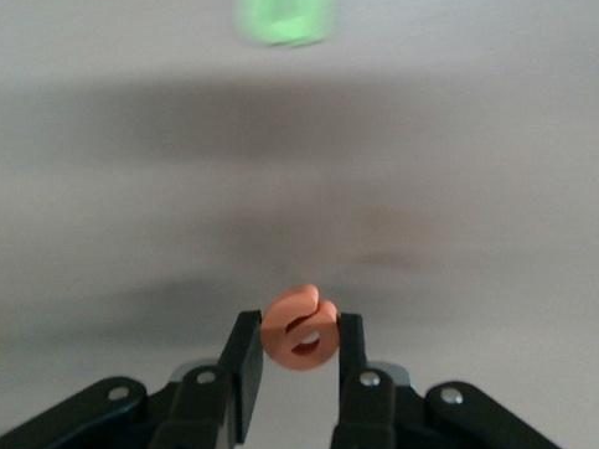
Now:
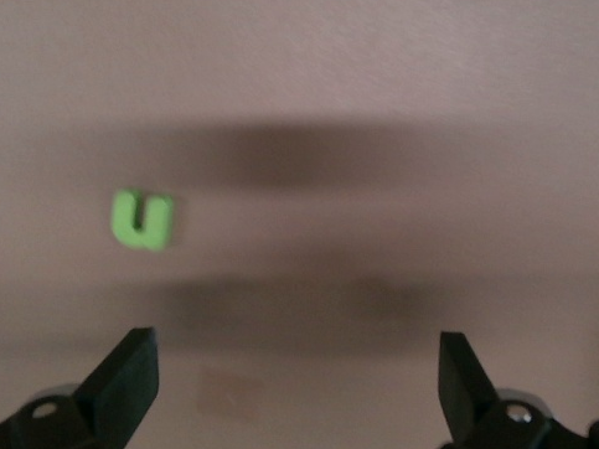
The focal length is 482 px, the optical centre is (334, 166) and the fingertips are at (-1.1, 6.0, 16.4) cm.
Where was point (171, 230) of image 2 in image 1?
[329, 11]
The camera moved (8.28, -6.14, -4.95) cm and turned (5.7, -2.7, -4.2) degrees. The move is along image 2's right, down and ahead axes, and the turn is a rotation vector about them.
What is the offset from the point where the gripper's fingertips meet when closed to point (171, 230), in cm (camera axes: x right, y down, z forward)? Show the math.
Match in image 1: (329, 11)
Lens distortion: small
With the camera's turn undone = (329, 11) rotated by (-5.7, 2.7, 4.2) degrees = (361, 63)
Shift in x = 361 − 171 = 190 px
Pixels from centre = 361 − 334 = 27 px
Depth = (focal length × move right − pixels from centre × move ahead) ÷ shift = (482 × 8.28 − 27 × (-4.95)) ÷ 190 = (3990.96 − (-133.65)) ÷ 190 = 4124.61 ÷ 190 = 21.7 cm
Right of the camera = (x − centre x) × depth ÷ focal length = (171 − 334) × 21.7 ÷ 482 = -7.3 cm
Down from the camera = (y − centre y) × depth ÷ focal length = (230 − 166) × 21.7 ÷ 482 = 2.9 cm
Offset = (right, down, depth) − fingertips = (-7.3, 2.9, 21.7) − (-1.1, 6.0, 16.4) = (-6.2, -3.1, 5.3) cm
If I closed now, would that point be between the fingertips? no
